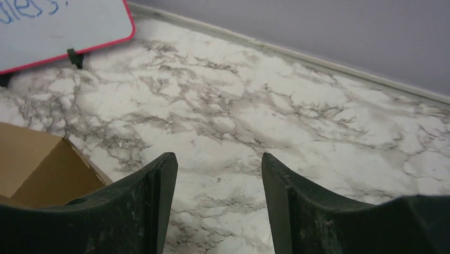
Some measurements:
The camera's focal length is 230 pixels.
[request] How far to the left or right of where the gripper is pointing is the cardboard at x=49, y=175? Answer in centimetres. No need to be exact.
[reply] left: 15
